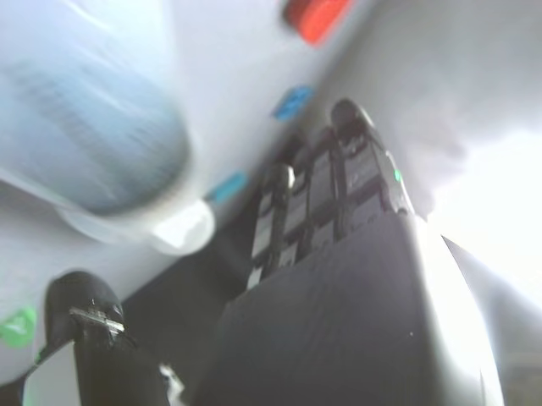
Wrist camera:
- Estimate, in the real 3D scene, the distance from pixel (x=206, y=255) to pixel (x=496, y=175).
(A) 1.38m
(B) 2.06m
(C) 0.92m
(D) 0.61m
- D
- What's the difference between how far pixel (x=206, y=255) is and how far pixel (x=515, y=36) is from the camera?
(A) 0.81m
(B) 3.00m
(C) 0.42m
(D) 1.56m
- C
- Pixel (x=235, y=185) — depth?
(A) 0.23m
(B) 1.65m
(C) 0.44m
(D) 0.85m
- C
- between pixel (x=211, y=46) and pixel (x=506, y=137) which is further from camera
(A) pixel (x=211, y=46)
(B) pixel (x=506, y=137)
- B
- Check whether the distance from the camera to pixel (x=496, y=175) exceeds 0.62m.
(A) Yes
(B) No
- B
